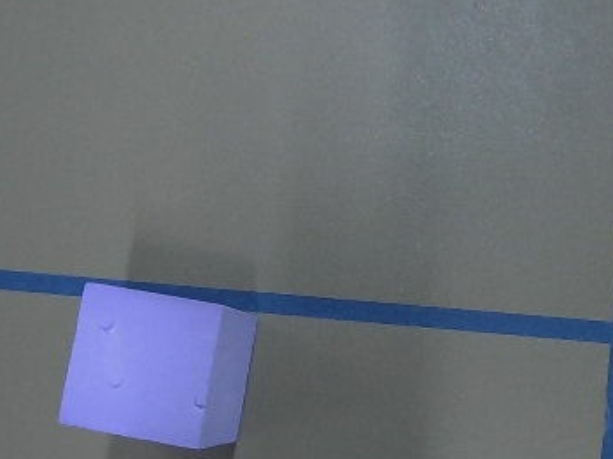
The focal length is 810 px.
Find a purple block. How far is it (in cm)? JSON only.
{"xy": [158, 368], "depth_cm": 33.4}
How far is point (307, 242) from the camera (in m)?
0.39
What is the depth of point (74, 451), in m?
0.40
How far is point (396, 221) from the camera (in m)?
0.39
